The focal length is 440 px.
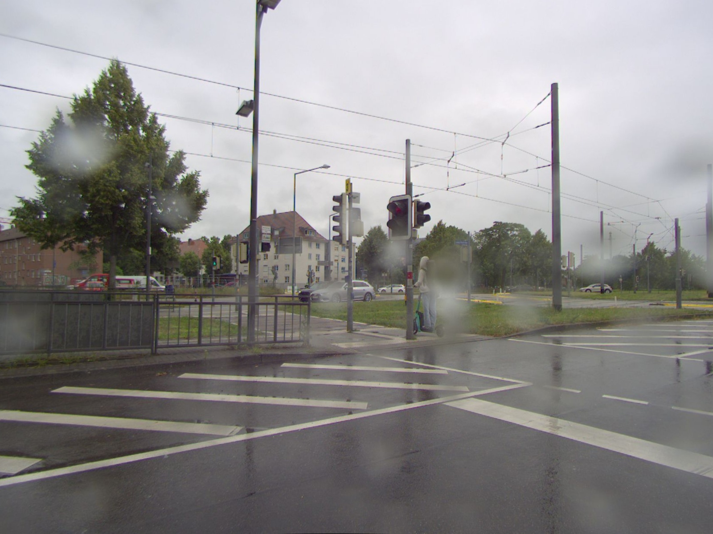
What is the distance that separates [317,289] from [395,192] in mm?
16561

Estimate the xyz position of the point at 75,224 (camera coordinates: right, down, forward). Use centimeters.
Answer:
(-1849, -266, 2809)

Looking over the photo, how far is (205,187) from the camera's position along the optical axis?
28540 mm

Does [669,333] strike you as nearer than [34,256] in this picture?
Yes

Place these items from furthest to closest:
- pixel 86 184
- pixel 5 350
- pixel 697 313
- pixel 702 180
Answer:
pixel 702 180
pixel 86 184
pixel 697 313
pixel 5 350

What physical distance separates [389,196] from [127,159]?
20.7 m

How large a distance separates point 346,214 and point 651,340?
770 centimetres

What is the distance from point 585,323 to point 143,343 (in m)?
11.3

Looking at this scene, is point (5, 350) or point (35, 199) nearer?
point (5, 350)

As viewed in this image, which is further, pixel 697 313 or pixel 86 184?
pixel 86 184

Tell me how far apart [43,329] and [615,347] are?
32.4ft

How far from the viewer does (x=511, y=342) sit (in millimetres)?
11061

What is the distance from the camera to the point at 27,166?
25.2 metres

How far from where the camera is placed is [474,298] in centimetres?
2630

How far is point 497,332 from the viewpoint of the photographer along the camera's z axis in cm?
1067

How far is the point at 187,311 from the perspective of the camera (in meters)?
16.2

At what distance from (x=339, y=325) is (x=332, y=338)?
3101mm

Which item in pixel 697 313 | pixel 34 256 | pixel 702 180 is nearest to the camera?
pixel 697 313

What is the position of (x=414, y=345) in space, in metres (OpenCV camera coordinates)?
(1.40, 1.82, 10.72)

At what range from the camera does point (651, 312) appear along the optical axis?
14.9m

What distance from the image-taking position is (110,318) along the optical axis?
6.60 meters

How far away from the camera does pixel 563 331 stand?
1111cm

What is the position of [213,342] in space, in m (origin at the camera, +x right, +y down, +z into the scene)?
(-2.51, 1.27, 7.57)
